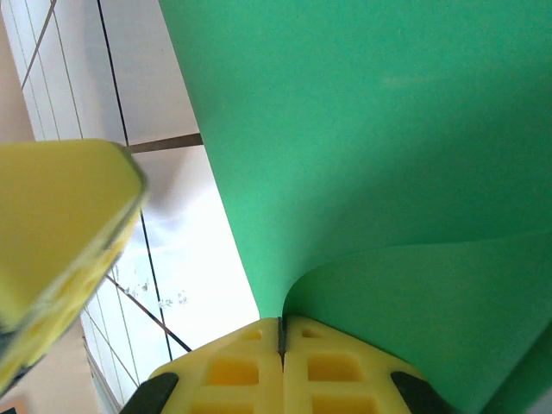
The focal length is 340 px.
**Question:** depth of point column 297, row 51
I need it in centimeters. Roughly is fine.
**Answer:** About 7 cm.

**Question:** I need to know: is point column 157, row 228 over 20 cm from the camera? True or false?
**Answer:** false

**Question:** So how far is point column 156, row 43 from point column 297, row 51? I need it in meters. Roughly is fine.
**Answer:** Roughly 0.07 m in a straight line.

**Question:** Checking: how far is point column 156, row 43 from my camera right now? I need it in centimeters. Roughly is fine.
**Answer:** 12 cm, roughly.

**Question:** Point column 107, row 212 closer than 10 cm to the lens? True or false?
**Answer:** true

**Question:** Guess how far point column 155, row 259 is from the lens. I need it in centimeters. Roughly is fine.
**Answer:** Point column 155, row 259 sits about 18 cm away.

